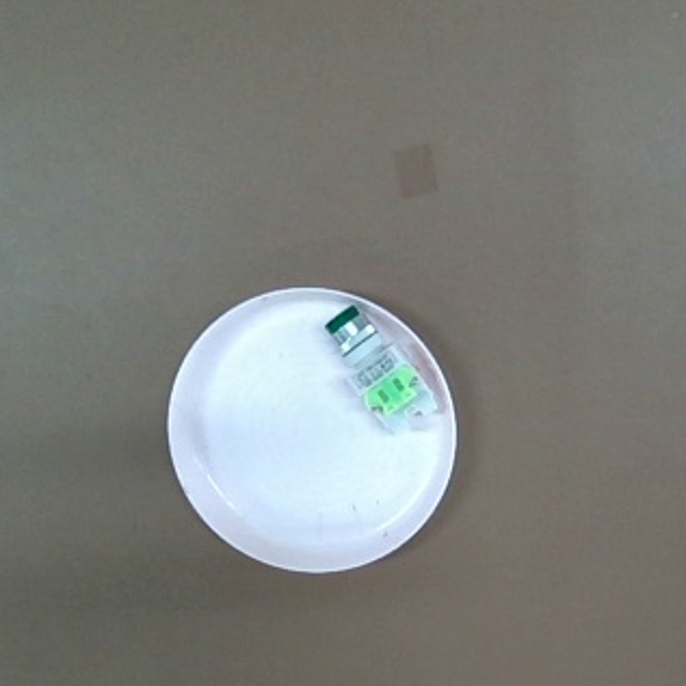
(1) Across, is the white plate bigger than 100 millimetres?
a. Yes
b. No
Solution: a.
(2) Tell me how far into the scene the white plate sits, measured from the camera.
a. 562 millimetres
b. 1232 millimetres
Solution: a.
